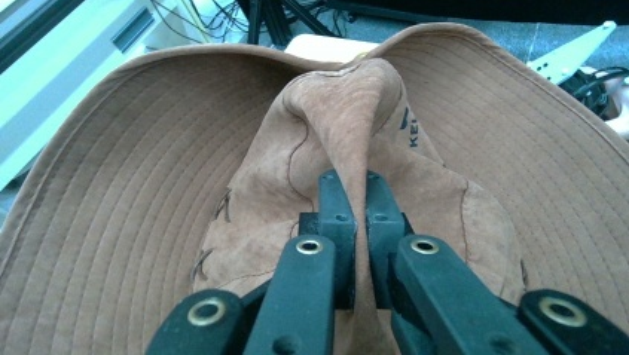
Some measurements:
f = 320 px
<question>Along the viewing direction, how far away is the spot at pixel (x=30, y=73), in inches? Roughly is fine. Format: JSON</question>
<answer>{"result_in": 43}</answer>
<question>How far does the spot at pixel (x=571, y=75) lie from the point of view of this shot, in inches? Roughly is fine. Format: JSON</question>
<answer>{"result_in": 14}</answer>
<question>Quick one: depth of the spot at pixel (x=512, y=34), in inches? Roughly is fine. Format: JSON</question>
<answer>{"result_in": 52}</answer>
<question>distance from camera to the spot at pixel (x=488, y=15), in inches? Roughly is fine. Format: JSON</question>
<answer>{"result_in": 52}</answer>
